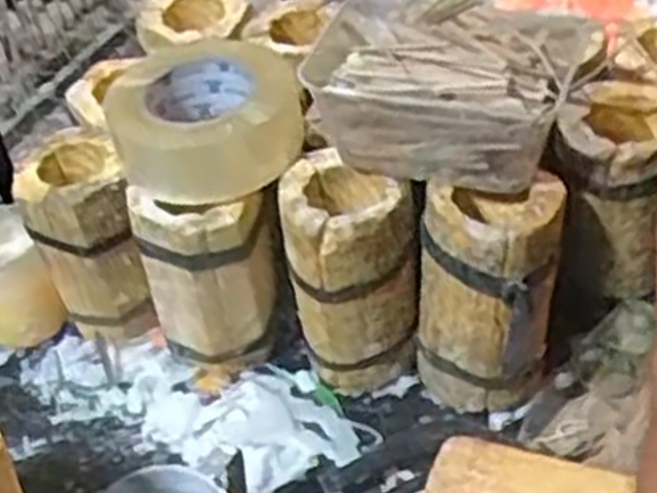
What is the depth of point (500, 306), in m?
0.681
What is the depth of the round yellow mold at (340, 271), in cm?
75.7
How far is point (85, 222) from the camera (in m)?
0.764
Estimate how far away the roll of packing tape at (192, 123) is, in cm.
73.5
